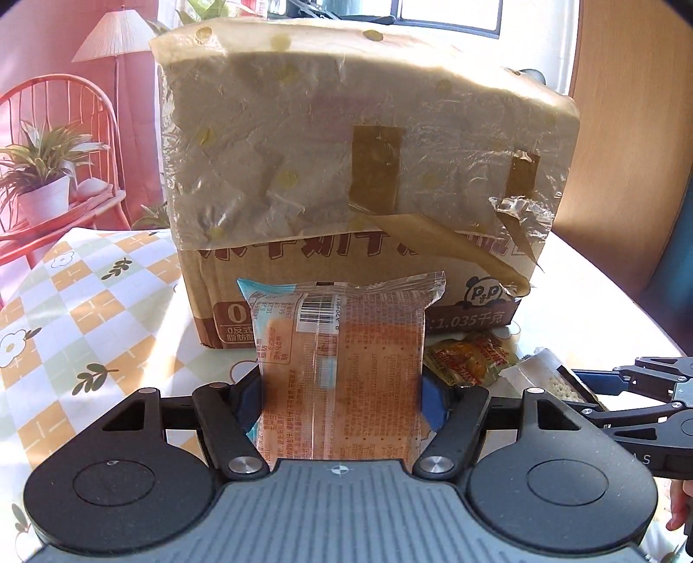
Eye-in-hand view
Question: How far from the camera would you say the bread packet is?
Answer: 13.0 cm

Question: Is the spot at (592, 214) located more distant from the camera compared to the spot at (281, 225)? (Y/N)
Answer: Y

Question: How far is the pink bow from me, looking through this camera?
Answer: No pink bow in view

